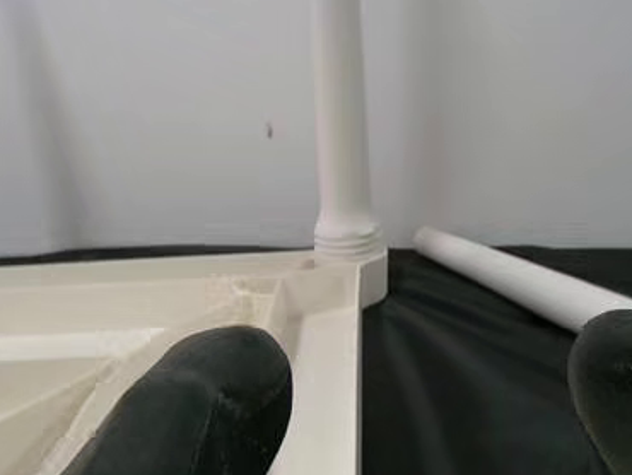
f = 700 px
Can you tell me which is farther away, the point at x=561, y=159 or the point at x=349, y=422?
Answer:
point at x=561, y=159
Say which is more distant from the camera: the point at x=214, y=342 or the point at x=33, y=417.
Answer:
point at x=33, y=417
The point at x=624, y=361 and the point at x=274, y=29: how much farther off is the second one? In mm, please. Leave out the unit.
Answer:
497
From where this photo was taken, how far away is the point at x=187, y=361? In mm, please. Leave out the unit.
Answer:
84
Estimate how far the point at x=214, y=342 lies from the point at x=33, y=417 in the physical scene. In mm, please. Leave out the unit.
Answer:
285
